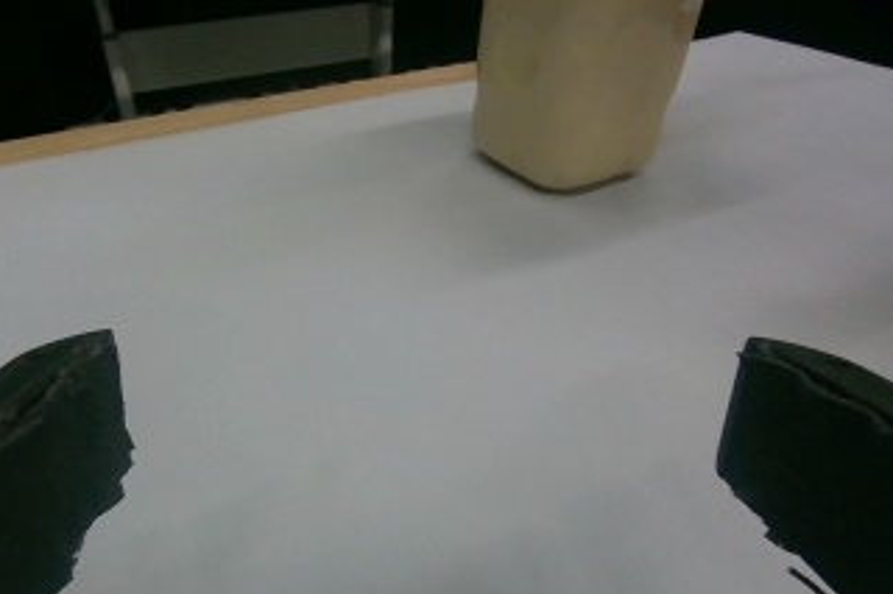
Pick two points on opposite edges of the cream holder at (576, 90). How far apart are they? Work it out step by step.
Actual span ≈ 9.8 cm
Edge pixels: (475, 96), (671, 96)
Span in pixels = 671 − 475 = 196 px
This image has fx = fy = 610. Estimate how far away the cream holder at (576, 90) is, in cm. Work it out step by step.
Distance = focal length × actual span ÷ span in pixels = 610 × 9.8 ÷ 196 = 30.5 cm
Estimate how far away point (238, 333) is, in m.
0.232
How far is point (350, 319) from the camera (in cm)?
23.8
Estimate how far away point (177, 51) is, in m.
1.568
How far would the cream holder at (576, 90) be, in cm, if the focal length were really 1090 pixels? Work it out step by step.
Distance = focal length × actual span ÷ span in pixels = 1090 × 9.8 ÷ 196 = 54.5 cm
